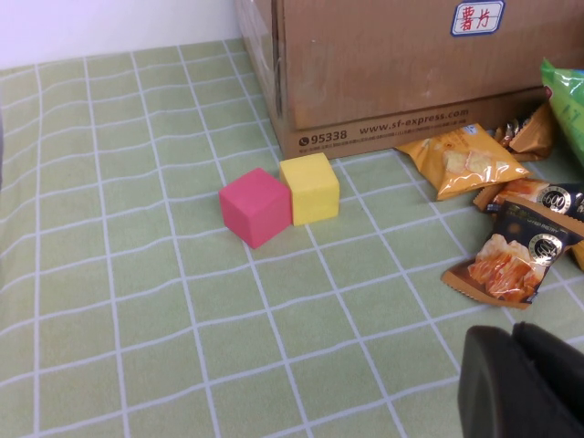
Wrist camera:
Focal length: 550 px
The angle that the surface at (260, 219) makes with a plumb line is 1 degree.
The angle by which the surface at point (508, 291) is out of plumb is 61 degrees.
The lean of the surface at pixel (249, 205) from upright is 83 degrees.
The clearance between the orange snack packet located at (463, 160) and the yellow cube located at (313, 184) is 7.6 centimetres.
